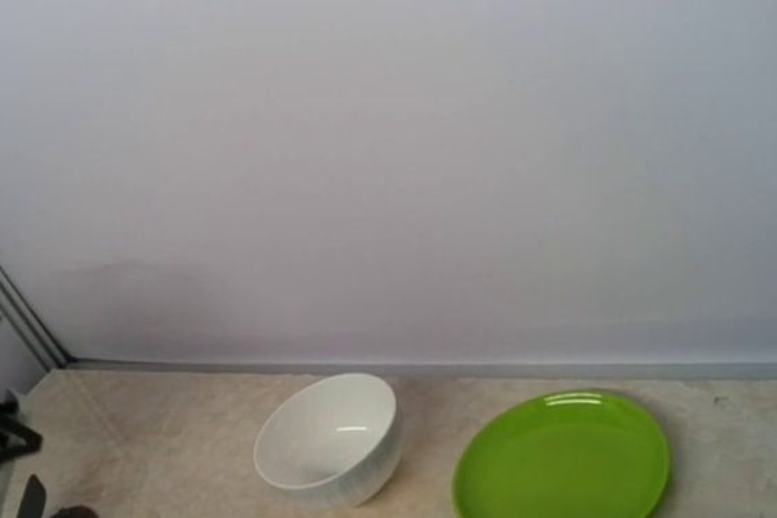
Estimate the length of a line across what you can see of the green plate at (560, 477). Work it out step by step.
Real span ≈ 14.9 cm
Opposite edges: (453, 492), (669, 461)
Span in the image = √((669 - 453)² + (492 - 461)²) = 218 px
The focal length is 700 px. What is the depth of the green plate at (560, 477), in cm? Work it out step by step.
Depth = focal length × real span / span in the image = 700 × 14.9 / 218 = 47.8 cm
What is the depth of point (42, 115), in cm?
69.8
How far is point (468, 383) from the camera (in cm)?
59.5
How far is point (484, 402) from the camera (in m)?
0.57
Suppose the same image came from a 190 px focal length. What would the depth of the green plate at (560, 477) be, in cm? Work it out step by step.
Depth = focal length × real span / span in the image = 190 × 14.9 / 218 = 13.0 cm
